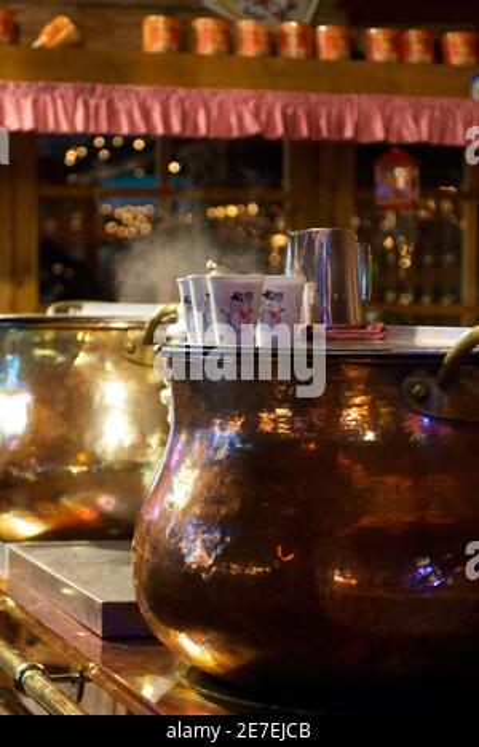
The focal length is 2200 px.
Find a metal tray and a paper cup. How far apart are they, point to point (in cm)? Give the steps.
Metal tray: pixel (82, 583), depth ≈ 332.6 cm
Paper cup: pixel (280, 307), depth ≈ 285.6 cm
Gap in the image plane ≈ 49.8 cm
Depth gap = 332.6 - 285.6 = 47.0 cm
Total distance = √(gap in the image plane² + depth gap²) = √(49.8² + 47.0²) = 68.5 cm
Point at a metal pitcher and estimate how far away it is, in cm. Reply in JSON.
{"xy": [331, 275], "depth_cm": 297.8}
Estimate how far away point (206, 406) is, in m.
2.812
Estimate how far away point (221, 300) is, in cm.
286.7
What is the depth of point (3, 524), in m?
4.008
